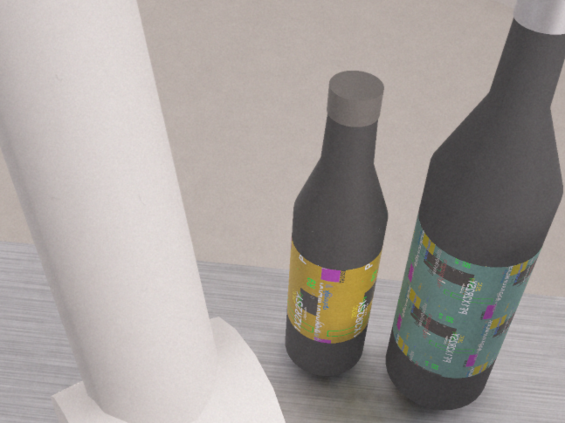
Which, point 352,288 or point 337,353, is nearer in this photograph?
point 352,288

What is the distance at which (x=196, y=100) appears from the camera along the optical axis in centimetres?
225.3

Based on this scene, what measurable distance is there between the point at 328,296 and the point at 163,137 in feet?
0.825

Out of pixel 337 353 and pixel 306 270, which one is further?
pixel 337 353

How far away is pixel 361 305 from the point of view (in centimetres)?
47.5

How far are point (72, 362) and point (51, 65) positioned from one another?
14.58 inches

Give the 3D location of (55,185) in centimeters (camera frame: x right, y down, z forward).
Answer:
(-6.7, -0.8, 21.3)

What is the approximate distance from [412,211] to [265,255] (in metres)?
0.430

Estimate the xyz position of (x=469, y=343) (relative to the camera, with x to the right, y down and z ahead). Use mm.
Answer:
(119, 84, 449)

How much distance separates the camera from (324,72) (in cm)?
240.2

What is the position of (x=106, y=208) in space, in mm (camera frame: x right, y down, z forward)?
(-54, -1, 218)

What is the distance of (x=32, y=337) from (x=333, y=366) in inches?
8.88

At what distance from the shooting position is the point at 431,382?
0.484 m

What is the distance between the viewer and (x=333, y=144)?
0.399 metres

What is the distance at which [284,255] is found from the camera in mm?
1775

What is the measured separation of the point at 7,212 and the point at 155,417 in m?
1.728

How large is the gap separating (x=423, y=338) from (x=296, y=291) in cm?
8.9

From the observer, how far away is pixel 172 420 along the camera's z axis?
0.855ft

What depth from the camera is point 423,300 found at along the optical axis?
443mm

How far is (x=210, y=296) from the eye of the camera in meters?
0.572
